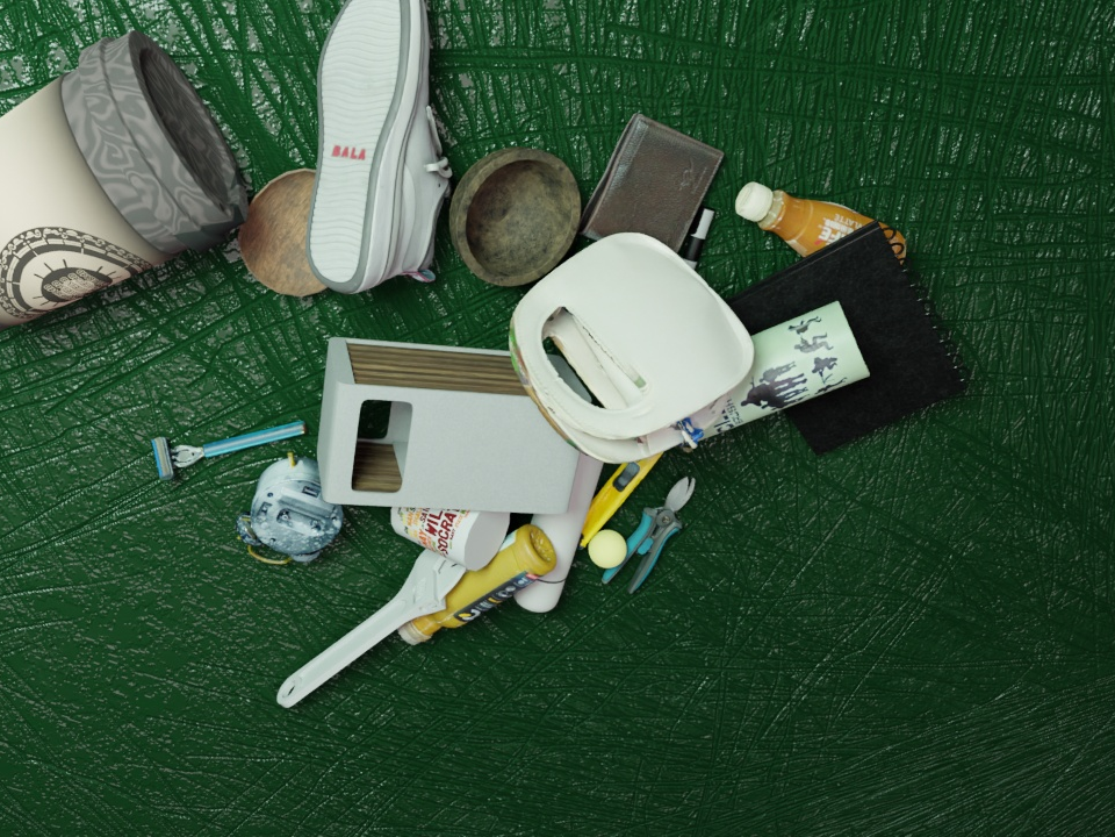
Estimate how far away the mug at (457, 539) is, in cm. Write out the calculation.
Edges: (390, 522), (508, 528)
Physical size across the view ≈ 11.6 cm
Apparent size = √((508 − 390)² + (528 − 522)²) = 118 px
Focal length ≈ 1070 px
Depth = focal length × physical size ÷ apparent size = 1070 × 11.6 ÷ 118 = 105.2 cm
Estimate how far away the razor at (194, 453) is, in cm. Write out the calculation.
Edges: (152, 450), (306, 432)
Physical size across the view ≈ 14.7 cm
Apparent size = √((306 − 152)² + (450 − 432)²) = 155 px
Depth = focal length × physical size ÷ apparent size = 1070 × 14.7 ÷ 155 = 101.5 cm
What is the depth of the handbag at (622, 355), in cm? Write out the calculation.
Edges: (537, 282), (685, 438)
Physical size across the view ≈ 19.0 cm
Apparent size = √((685 − 537)² + (438 − 282)²) = 215 px
Depth = focal length × physical size ÷ apparent size = 1070 × 19.0 ÷ 215 = 94.6 cm
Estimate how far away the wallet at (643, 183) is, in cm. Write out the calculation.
Edges: (652, 119), (595, 240)
Physical size across the view ≈ 12.3 cm
Apparent size = √((652 − 595)² + (240 − 119)²) = 134 px
Depth = focal length × physical size ÷ apparent size = 1070 × 12.3 ÷ 134 = 98.2 cm
